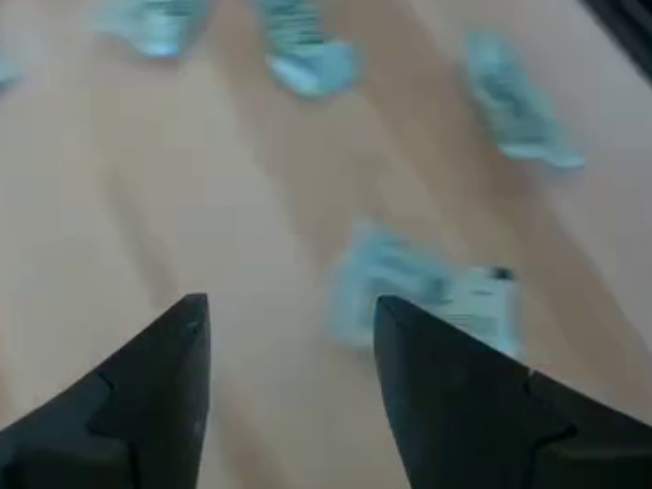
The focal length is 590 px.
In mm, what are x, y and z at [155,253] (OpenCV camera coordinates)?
(-49, 3, 164)

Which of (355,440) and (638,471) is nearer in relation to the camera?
(638,471)

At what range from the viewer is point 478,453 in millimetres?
73

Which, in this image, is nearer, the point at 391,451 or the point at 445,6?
the point at 391,451

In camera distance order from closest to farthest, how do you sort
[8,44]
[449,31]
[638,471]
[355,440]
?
[638,471] → [355,440] → [8,44] → [449,31]

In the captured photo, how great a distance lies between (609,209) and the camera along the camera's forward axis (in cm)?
19.7

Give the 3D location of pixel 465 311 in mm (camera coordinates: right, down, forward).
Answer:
(39, 19, 175)

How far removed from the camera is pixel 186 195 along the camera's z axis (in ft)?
0.565

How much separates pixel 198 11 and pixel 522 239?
0.421 feet

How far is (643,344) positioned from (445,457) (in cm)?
12.5

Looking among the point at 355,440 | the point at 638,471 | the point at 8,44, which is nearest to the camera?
the point at 638,471

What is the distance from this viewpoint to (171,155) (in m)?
0.176

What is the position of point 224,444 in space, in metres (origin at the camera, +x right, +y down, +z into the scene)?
(-0.026, 0.051, 0.150)

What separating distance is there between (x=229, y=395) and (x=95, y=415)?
0.097 m

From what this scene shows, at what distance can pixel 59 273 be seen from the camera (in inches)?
6.17

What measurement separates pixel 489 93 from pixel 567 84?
0.108 ft

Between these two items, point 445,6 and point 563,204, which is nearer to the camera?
point 563,204

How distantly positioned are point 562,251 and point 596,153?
0.039 m

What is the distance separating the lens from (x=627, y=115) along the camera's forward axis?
212 millimetres

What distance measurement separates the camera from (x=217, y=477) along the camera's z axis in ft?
0.484

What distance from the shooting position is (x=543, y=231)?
19.0 cm

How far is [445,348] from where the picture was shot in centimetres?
8.5

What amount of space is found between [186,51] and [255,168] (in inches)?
1.92
